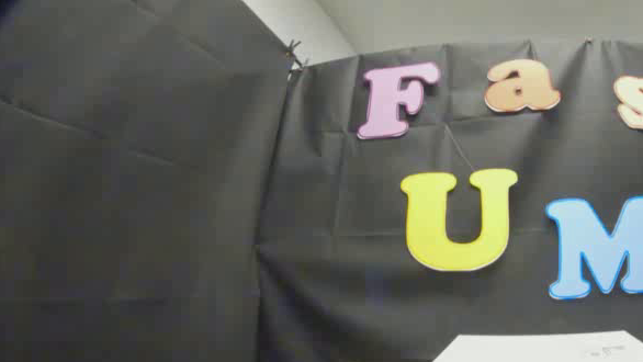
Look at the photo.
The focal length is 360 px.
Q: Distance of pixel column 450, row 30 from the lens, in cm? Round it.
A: Somewhere near 257 centimeters.
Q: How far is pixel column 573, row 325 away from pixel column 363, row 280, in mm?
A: Around 623 millimeters, point to point.
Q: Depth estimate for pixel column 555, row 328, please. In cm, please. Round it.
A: Roughly 70 centimeters from the viewpoint.
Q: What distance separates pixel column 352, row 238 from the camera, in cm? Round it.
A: 106 centimeters.
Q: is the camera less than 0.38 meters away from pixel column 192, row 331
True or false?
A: False
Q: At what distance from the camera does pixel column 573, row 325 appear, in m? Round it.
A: It's 0.68 meters away.
